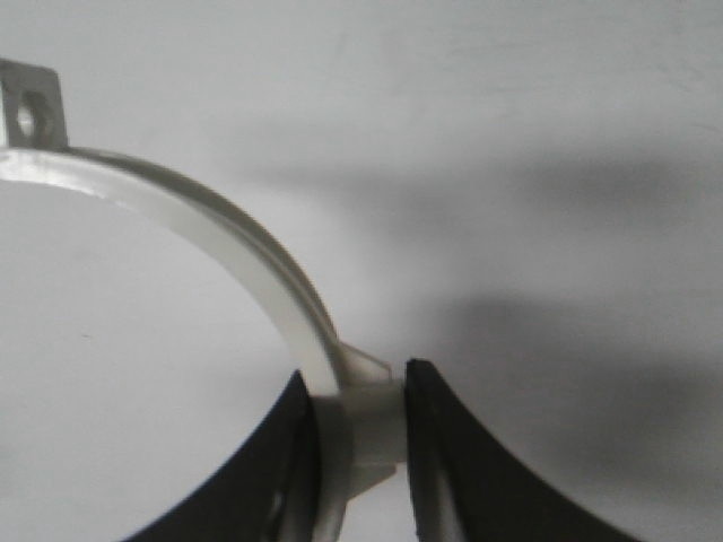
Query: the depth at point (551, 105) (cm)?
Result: Point (551, 105) is at a depth of 18.9 centimeters.
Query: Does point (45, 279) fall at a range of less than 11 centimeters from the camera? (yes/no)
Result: No
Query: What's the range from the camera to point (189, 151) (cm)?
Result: Point (189, 151) lies at roughly 20.3 centimeters from the camera.
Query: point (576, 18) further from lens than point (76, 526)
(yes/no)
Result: No
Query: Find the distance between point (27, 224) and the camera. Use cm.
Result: Point (27, 224) sits 21.2 centimeters from the camera.
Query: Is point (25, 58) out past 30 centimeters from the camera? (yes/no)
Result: No
